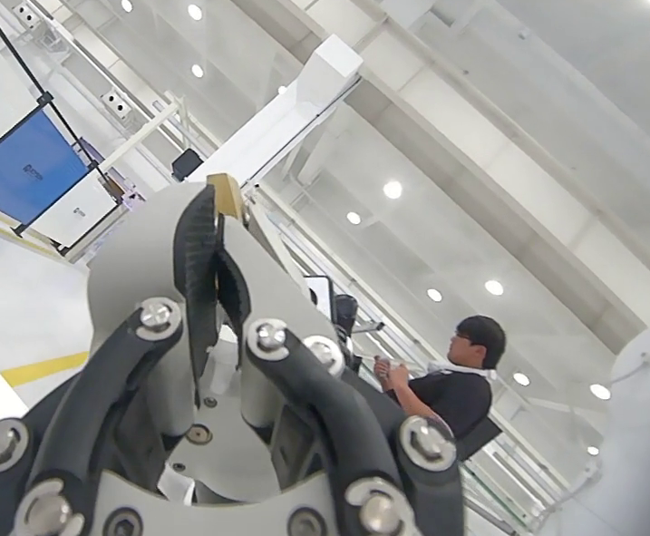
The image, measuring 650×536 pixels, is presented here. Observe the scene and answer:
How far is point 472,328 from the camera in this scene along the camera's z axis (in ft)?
7.715

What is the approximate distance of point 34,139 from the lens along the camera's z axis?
3.074 m

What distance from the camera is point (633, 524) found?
40.0 cm

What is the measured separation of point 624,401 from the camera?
46.4 cm

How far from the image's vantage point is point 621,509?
0.408m

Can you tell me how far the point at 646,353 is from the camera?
0.474 metres

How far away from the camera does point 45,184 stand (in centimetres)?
365.4
